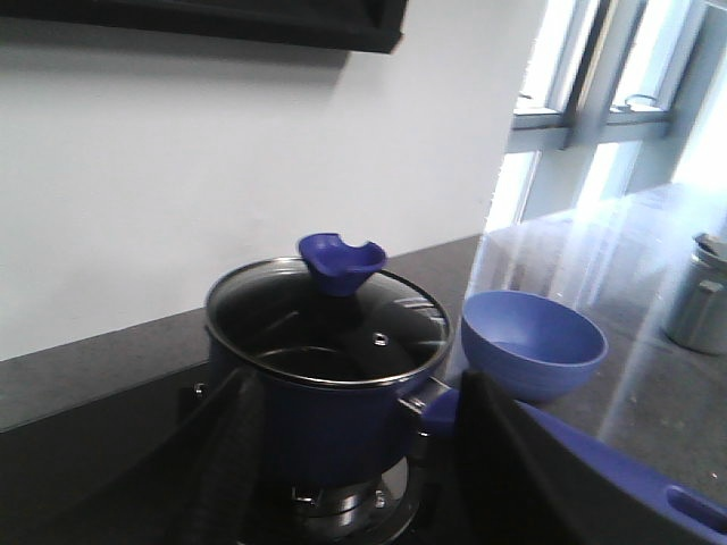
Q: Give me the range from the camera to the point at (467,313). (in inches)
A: About 24.2in
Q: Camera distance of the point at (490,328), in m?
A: About 0.628m
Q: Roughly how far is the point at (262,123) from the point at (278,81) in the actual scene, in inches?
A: About 1.8in
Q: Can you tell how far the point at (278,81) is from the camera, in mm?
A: About 588mm
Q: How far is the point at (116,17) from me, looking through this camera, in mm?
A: About 403mm
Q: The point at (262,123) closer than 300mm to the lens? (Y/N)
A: N
